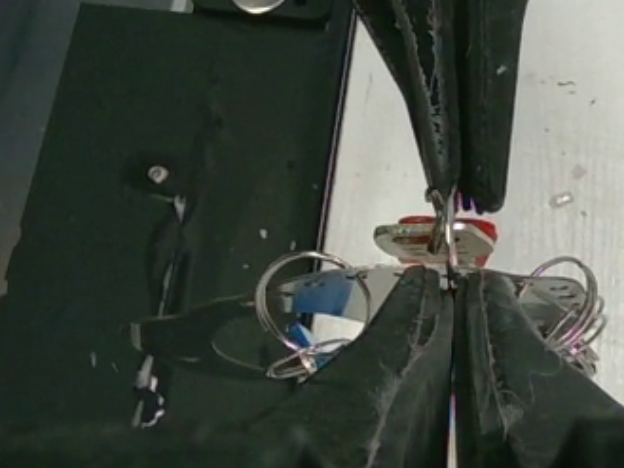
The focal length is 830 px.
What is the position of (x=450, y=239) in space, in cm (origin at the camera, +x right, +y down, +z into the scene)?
(2.8, 0.1, 16.2)

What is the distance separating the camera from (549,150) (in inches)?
15.18

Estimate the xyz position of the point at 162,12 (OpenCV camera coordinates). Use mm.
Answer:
(-73, -111, 426)

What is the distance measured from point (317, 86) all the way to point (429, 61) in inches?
10.44

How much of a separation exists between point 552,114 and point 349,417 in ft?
1.104

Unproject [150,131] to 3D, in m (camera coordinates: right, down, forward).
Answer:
(-0.074, -0.049, 0.406)

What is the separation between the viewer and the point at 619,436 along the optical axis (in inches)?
1.36

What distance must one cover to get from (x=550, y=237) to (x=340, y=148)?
0.109 metres

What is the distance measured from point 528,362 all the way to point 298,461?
60 millimetres

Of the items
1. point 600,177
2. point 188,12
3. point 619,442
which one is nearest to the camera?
point 619,442

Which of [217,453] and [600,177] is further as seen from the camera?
[600,177]

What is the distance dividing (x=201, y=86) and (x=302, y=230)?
0.088 metres

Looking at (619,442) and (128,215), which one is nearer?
(619,442)

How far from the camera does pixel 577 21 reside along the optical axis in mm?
405

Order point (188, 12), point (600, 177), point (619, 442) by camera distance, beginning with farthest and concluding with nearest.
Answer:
1. point (188, 12)
2. point (600, 177)
3. point (619, 442)

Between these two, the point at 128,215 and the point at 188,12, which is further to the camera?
the point at 188,12

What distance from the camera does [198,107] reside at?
16.05 inches

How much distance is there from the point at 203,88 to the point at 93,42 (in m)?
0.060

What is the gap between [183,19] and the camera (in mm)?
423

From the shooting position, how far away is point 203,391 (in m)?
0.369

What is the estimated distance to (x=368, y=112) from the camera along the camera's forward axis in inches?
15.81

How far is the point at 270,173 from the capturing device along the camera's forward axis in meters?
0.395

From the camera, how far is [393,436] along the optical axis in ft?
0.251
